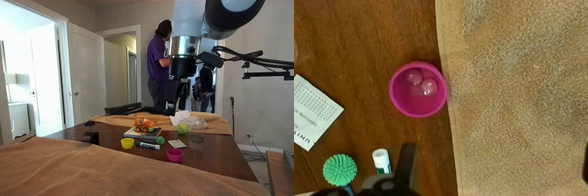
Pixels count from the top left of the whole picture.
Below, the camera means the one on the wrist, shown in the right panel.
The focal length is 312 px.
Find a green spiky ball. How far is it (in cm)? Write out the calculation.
Pixel: (340, 170)
Opposite edges: (322, 170), (355, 176)
Size in the image = √((355 − 322)² + (176 − 170)²) = 34 px
Physical size ≈ 4.0 cm
Depth = focal length × physical size / size in the image = 312 × 4.0 / 34 = 36.7 cm
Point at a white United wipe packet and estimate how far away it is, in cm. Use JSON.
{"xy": [302, 112], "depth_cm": 36.9}
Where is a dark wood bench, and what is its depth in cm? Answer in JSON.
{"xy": [357, 20], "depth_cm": 32.3}
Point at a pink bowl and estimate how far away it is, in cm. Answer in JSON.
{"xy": [420, 105], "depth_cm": 35.1}
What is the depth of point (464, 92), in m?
0.35
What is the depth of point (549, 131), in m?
0.37
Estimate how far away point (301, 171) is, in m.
0.41
